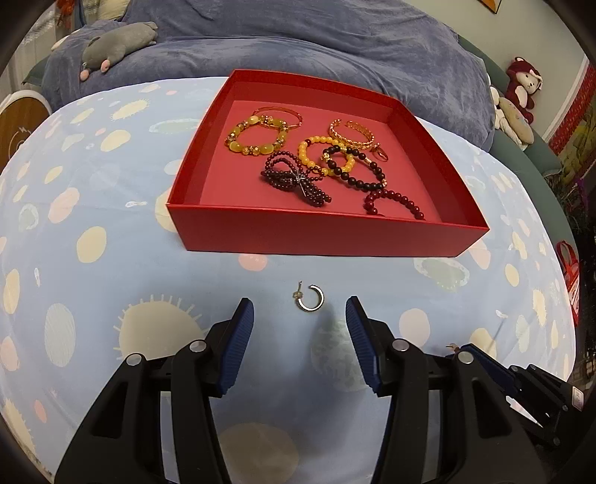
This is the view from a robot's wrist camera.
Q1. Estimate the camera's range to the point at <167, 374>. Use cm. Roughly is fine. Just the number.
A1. 7

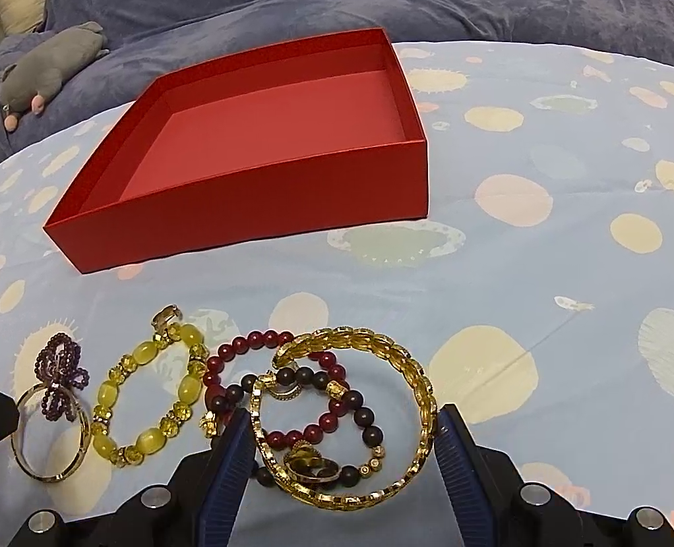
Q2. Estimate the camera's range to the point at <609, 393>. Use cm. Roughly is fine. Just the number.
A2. 14

